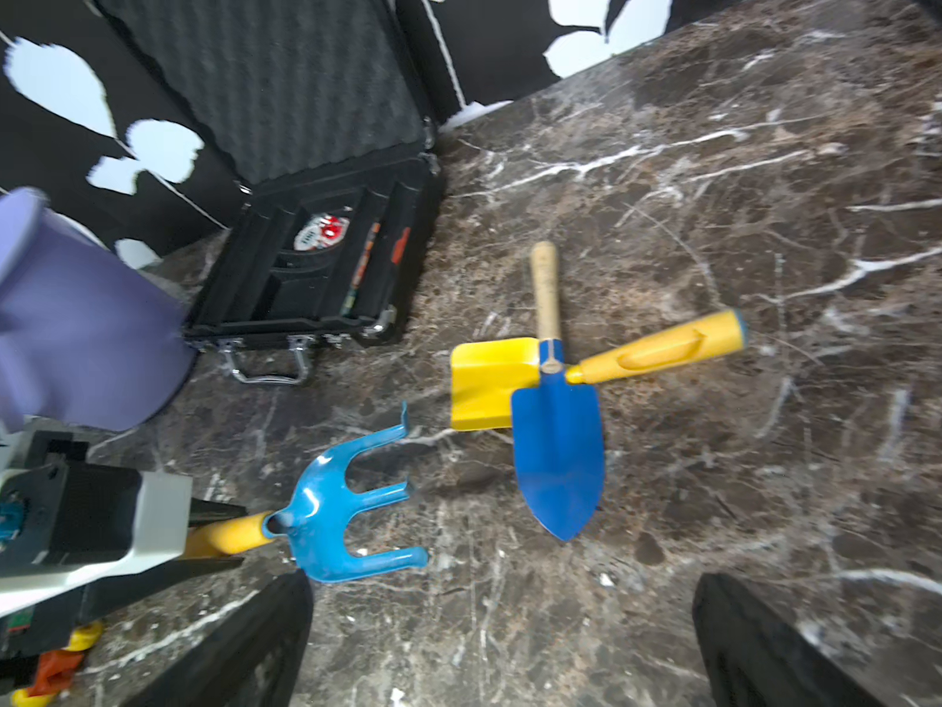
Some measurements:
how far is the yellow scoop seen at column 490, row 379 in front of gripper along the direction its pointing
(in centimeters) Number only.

20.2

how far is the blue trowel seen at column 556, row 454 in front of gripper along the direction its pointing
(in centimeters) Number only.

14.9

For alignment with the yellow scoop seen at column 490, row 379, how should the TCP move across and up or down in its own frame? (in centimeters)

left 0.8, down 5.7

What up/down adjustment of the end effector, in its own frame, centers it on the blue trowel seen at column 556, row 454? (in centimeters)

down 8.1

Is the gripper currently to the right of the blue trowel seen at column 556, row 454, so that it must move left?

No.

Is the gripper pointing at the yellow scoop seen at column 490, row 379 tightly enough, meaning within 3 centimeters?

No.

